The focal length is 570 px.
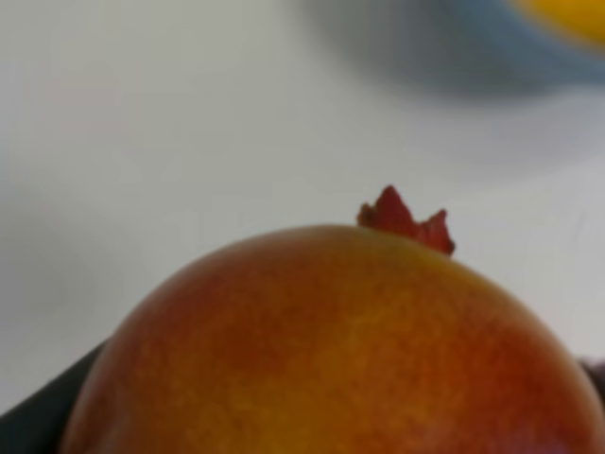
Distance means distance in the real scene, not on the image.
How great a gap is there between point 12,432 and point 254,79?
23.0cm

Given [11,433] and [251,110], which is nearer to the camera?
[11,433]

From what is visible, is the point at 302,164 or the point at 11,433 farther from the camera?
the point at 302,164

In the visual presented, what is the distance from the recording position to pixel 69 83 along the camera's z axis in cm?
27.9

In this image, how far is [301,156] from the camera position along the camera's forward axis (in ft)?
0.941

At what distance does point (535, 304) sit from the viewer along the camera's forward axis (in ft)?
0.944

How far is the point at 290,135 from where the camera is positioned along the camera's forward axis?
0.287 m

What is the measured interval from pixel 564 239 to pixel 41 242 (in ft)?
0.844

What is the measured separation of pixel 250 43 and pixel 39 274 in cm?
15.1

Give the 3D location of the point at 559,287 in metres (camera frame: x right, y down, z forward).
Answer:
(0.126, 0.028, 0.290)

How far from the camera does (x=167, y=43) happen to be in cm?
28.4

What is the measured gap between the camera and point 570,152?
0.296 metres

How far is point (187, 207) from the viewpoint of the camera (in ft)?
0.922

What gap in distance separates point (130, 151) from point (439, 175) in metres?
0.153

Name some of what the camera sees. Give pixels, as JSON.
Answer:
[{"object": "apple", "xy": [340, 351]}]

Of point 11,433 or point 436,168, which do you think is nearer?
point 11,433

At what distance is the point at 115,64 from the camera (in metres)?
0.281

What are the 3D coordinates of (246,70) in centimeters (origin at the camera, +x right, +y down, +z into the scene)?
(-3.1, -8.0, 28.7)
